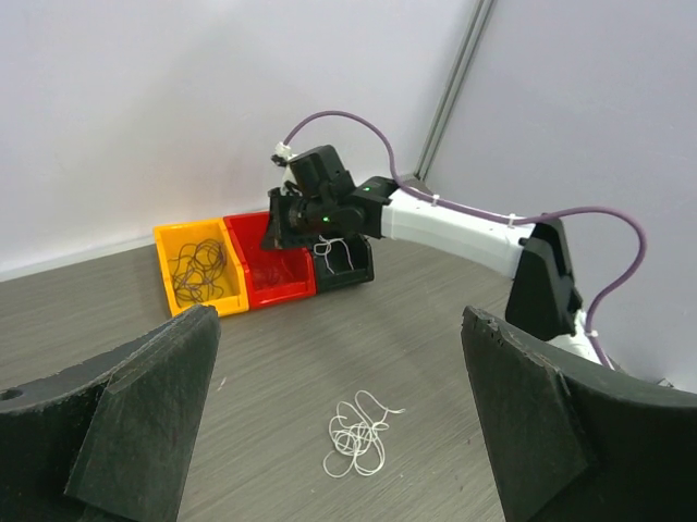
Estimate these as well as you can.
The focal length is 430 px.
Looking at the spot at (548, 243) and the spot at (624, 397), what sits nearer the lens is the spot at (624, 397).
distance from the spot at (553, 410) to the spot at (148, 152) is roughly 77.5 cm
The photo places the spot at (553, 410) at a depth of 8.5 cm.
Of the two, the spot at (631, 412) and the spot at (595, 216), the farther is the spot at (595, 216).
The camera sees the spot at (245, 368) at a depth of 66.7 cm.
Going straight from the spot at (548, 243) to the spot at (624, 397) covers 46.4 cm.
